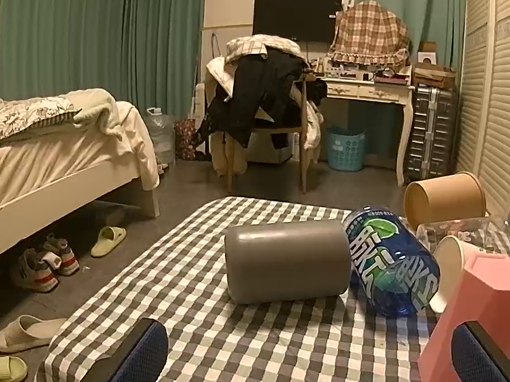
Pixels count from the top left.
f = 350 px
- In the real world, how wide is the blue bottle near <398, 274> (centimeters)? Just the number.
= 6.6
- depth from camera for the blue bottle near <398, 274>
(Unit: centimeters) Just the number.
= 27.3
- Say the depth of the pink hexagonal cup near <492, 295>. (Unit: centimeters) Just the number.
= 17.4
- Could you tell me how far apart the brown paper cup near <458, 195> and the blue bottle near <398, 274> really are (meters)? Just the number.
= 0.208
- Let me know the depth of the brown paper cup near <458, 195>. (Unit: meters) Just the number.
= 0.423
